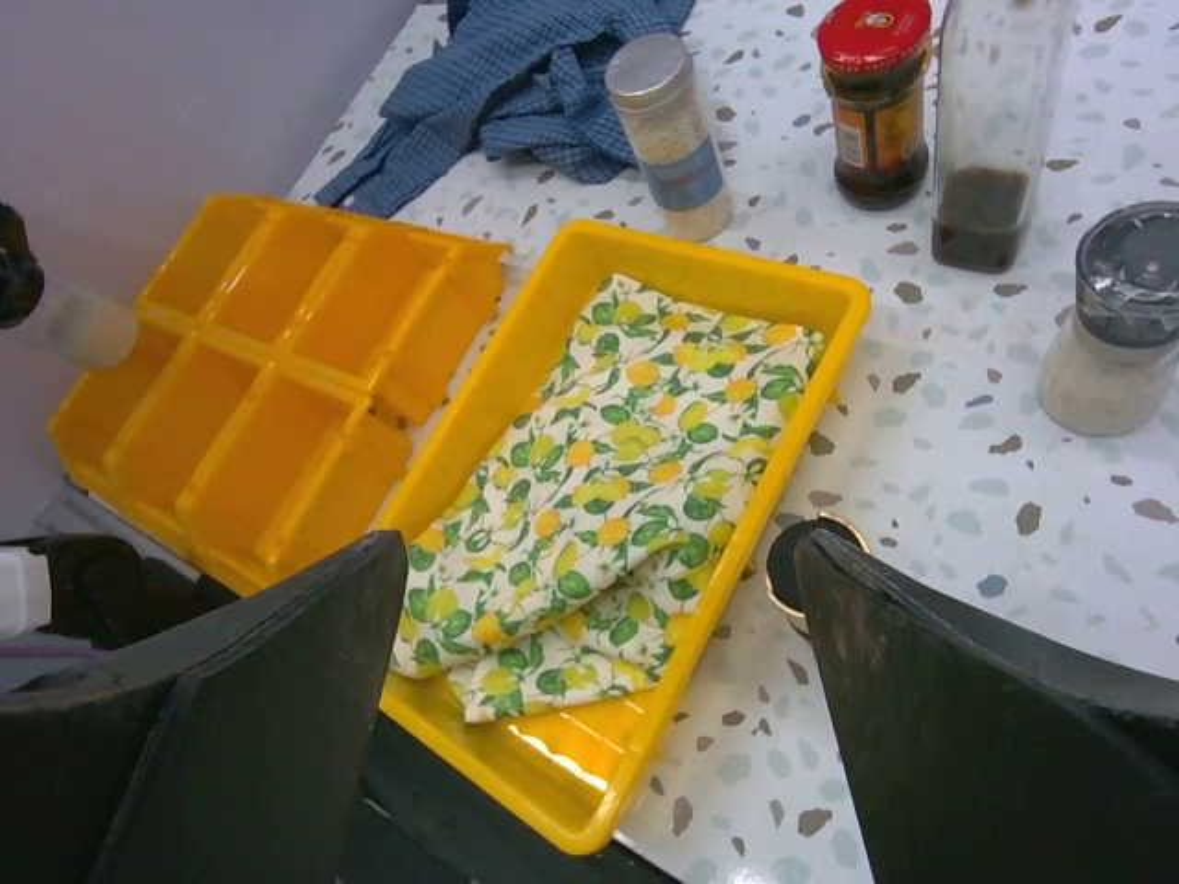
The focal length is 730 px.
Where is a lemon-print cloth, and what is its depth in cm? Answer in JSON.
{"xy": [616, 487], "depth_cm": 46.8}
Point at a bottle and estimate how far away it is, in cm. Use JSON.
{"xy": [1004, 46], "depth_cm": 34.6}
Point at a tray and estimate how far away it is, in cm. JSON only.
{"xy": [562, 768], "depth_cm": 44.9}
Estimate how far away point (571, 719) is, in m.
0.460
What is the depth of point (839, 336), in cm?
43.8
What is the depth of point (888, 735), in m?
0.098
